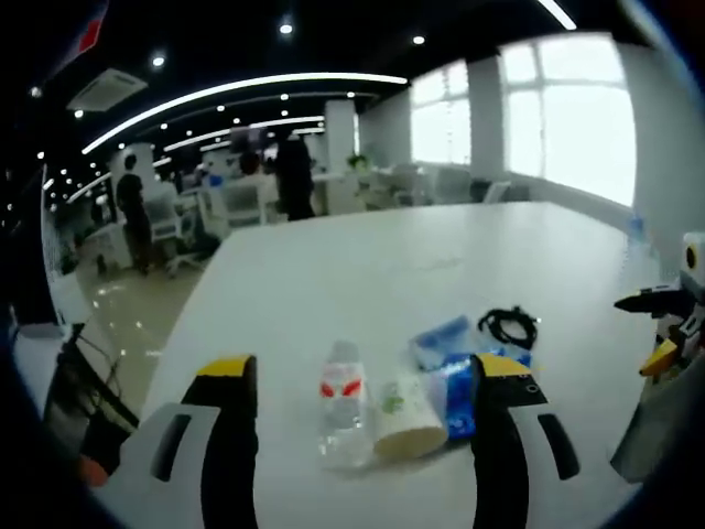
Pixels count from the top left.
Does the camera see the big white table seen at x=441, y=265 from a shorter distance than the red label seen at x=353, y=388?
No.
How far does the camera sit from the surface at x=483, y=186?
231 centimetres.
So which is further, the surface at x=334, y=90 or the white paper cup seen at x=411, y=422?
The surface at x=334, y=90.
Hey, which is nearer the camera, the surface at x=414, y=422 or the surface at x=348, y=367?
The surface at x=414, y=422.
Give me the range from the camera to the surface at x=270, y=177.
229 centimetres.
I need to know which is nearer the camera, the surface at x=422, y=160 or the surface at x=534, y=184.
The surface at x=534, y=184.
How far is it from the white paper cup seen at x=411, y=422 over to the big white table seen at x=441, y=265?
46 centimetres.
